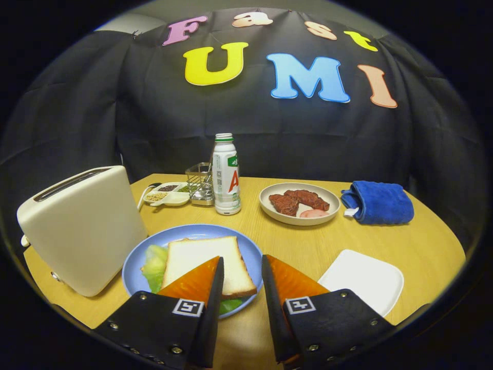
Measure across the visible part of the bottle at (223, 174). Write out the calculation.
True size ≈ 5.6 cm
Edges: (211, 175), (238, 173)
Size in the image = √((238 − 211)² + (175 − 173)²) = 27 px
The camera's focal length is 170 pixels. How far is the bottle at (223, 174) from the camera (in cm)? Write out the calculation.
Depth = focal length × true size ÷ size in the image = 170 × 5.6 ÷ 27 = 35.3 cm
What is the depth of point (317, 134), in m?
0.59
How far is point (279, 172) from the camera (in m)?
0.67
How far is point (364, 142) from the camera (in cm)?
56.3
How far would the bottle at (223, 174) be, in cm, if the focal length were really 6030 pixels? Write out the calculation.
Depth = focal length × true size ÷ size in the image = 6030 × 5.6 ÷ 27 = 1250.7 cm
